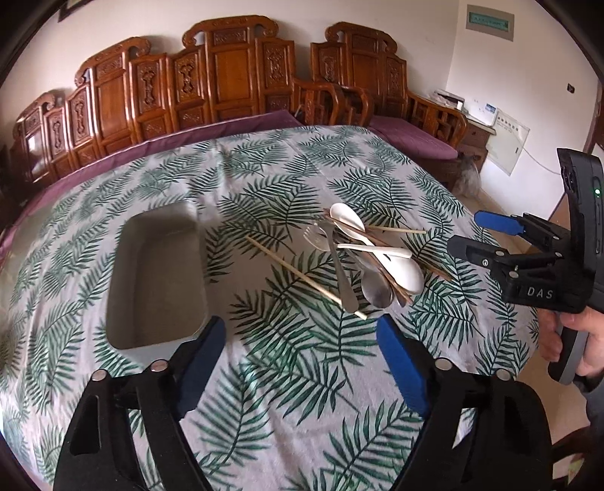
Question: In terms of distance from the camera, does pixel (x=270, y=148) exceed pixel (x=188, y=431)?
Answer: Yes.

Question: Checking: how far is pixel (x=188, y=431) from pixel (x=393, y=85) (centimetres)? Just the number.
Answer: 181.0

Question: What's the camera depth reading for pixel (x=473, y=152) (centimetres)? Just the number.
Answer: 118.9

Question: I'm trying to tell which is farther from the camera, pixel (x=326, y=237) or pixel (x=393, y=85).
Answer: pixel (x=393, y=85)

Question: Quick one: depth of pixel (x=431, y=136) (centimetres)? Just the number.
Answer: 105.9

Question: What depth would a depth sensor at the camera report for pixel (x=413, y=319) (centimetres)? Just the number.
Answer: 25.4

